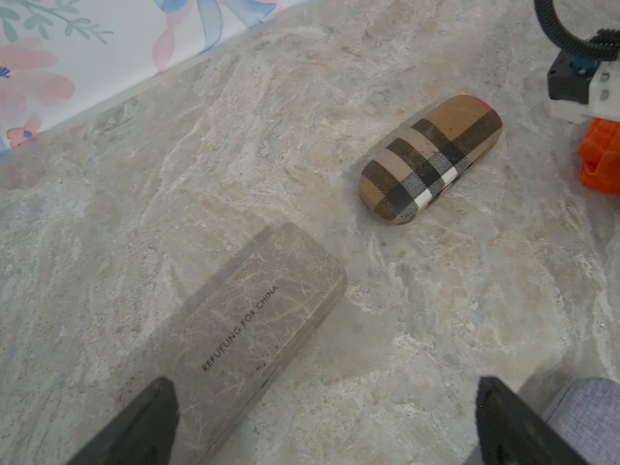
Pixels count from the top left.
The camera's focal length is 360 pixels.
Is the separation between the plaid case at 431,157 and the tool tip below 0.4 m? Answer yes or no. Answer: yes
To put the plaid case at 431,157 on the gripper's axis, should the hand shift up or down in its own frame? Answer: down
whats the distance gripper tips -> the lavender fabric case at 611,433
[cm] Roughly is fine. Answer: 21 cm
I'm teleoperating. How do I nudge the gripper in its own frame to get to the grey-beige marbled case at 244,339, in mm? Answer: 56 mm left, then 106 mm down, then 110 mm forward
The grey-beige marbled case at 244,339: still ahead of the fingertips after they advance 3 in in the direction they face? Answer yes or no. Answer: yes
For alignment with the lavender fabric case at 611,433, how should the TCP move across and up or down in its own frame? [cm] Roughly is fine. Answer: 16 cm right, then 12 cm down
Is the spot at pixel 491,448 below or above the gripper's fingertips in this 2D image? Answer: below
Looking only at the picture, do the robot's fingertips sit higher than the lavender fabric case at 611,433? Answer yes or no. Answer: yes
